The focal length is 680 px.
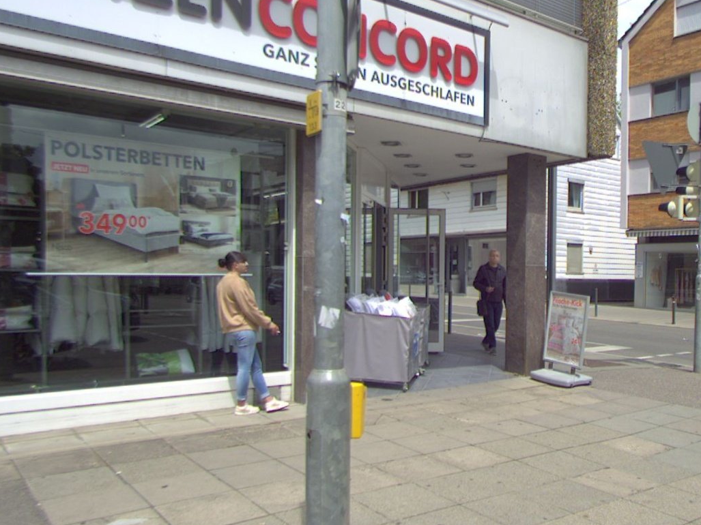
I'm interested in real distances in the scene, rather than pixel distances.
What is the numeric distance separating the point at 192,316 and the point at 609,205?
92.6 feet

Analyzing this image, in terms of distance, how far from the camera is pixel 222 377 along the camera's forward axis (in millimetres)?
6809

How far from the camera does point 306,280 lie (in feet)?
23.1

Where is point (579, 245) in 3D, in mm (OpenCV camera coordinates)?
(10812, -783, 30735)

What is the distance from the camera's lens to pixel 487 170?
34.5 feet

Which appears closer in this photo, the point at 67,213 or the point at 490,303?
the point at 67,213

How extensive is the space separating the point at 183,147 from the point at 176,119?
1.44 meters

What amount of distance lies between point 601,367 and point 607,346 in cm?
397

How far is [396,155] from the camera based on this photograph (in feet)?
31.5

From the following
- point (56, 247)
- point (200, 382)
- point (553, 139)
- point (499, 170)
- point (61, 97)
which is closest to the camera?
point (56, 247)

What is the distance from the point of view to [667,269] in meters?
26.2

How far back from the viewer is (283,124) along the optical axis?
23.0ft

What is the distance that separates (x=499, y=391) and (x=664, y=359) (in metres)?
4.58

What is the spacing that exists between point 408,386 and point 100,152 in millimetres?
3848

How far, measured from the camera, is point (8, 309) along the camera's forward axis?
21.8 feet

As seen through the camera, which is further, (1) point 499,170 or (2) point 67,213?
(1) point 499,170

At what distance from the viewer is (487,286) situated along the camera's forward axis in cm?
1097

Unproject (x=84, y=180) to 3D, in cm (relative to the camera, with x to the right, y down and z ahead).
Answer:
(-225, -68, 633)

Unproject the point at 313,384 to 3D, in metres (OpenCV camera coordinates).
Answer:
(-0.35, 1.21, 7.06)

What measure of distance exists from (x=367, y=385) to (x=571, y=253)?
24855 mm

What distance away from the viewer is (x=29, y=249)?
21.6 ft

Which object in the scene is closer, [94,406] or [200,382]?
[94,406]

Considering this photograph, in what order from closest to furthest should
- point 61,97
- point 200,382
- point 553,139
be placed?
point 200,382 → point 61,97 → point 553,139
